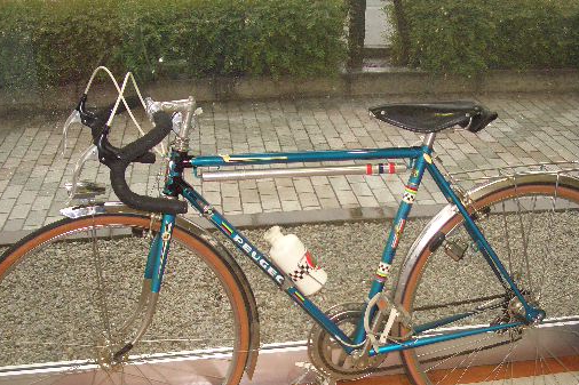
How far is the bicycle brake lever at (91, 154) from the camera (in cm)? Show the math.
Edges: (90, 145), (90, 198)
Physical span ≈ 10.1 cm
Span in the image = 198 − 145 = 53 px
Focal length ≈ 740 px
Depth = focal length × physical span ÷ span in the image = 740 × 10.1 ÷ 53 = 141.0 cm
